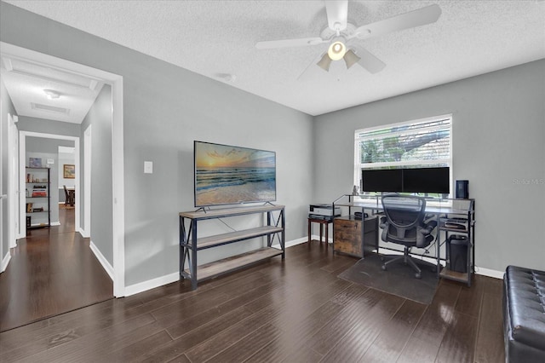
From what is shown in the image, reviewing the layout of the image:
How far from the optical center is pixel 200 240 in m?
2.85

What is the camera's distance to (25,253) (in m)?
3.79

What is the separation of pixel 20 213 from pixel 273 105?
555cm

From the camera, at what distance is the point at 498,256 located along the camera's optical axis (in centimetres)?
291

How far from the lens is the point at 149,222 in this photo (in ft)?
8.62

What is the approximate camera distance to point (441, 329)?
1.91m

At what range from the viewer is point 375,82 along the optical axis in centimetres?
328

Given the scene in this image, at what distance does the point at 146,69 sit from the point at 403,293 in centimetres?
366

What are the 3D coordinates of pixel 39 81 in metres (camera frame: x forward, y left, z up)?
(3.11, 3.03, 1.30)

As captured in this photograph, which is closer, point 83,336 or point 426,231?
point 83,336

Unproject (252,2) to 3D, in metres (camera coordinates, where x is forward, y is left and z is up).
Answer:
(1.84, 0.15, 1.38)

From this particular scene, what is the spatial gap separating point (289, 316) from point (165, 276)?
154 cm

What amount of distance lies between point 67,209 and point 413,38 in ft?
38.5

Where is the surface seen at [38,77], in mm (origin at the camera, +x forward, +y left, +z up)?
(2977, 2913, 1300)

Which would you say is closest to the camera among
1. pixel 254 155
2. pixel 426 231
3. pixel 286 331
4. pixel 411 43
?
pixel 286 331

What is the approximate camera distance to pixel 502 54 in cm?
257

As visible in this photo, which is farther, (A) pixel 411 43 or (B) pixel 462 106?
(B) pixel 462 106

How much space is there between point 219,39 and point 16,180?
15.7 ft

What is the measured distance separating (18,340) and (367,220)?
3.91 meters

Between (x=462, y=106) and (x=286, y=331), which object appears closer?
(x=286, y=331)

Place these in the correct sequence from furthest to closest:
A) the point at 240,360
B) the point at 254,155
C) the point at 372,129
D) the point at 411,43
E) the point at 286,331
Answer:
the point at 372,129 → the point at 254,155 → the point at 411,43 → the point at 286,331 → the point at 240,360

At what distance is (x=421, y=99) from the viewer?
3.53 meters

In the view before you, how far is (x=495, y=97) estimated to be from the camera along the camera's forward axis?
9.66 feet
